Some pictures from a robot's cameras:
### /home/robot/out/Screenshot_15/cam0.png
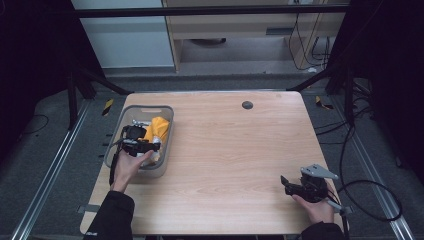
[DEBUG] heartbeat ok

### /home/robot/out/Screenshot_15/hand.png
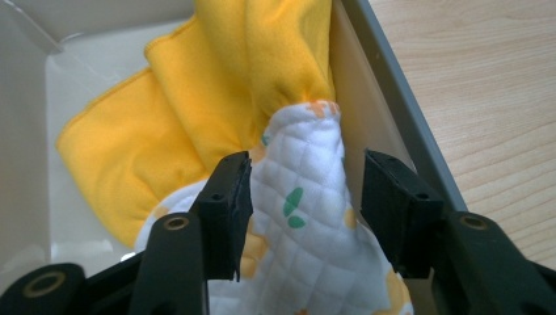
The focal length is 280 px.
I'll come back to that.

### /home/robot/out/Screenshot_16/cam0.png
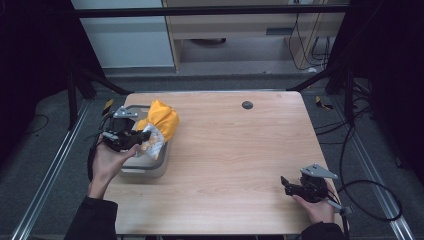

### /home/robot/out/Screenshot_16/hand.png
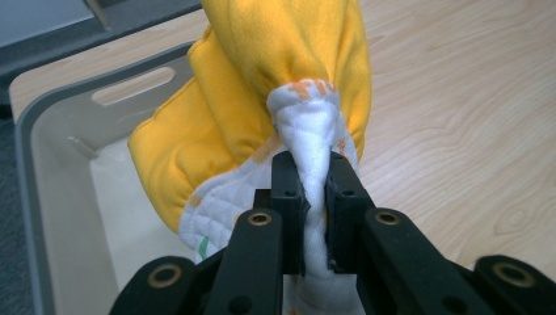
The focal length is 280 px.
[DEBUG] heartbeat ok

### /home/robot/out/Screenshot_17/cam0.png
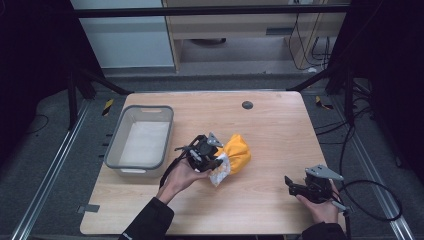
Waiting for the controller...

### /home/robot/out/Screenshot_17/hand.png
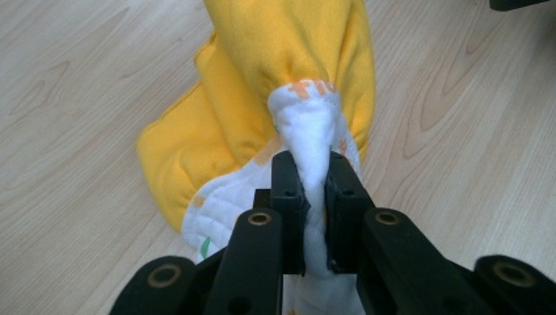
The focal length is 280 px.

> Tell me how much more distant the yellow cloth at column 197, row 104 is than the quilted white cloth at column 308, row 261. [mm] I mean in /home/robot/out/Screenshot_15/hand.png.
Roughly 42 mm
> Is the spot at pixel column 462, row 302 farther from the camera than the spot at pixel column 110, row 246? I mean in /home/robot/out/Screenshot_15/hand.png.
No
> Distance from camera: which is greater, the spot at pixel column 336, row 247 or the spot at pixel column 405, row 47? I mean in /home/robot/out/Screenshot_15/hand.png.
The spot at pixel column 405, row 47
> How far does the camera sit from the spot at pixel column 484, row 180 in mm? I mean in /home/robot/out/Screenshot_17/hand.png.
Roughly 207 mm
